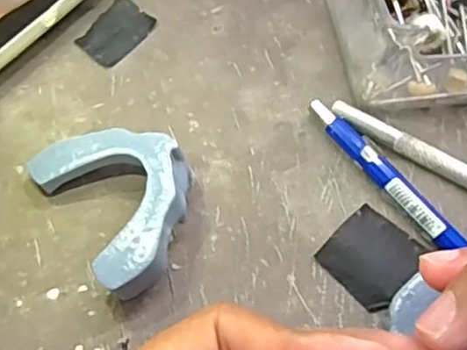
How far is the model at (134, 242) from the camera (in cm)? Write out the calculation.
Edge pixels: (64, 138), (157, 283)
True size ~ 6.1 cm
Size in the image = sqrt((157 - 64)**2 + (283 - 138)**2) = 172 px
Focal length ~ 630 px
Depth = focal length * true size / size in the image = 630 * 6.1 / 172 = 22.3 cm
